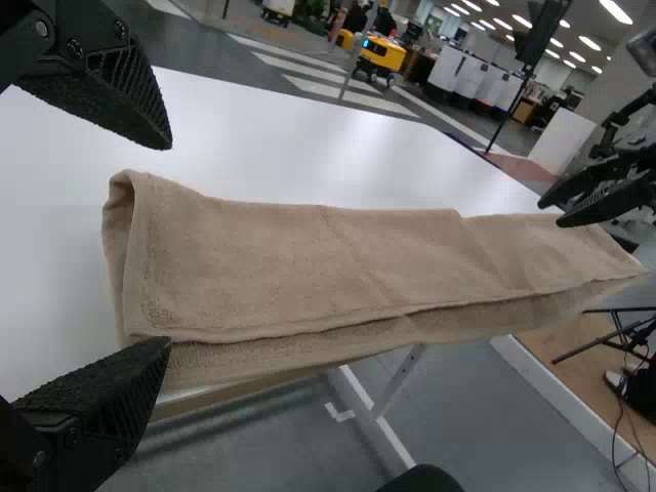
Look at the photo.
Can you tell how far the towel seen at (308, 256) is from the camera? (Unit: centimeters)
33.8 centimeters
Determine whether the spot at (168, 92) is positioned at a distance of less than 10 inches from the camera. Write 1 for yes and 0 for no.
0
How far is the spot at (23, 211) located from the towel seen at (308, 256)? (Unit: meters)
0.207 meters
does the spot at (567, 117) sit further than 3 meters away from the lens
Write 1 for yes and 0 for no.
1
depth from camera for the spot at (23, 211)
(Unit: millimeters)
275 millimeters
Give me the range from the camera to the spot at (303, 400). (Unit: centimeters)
117.8 centimeters
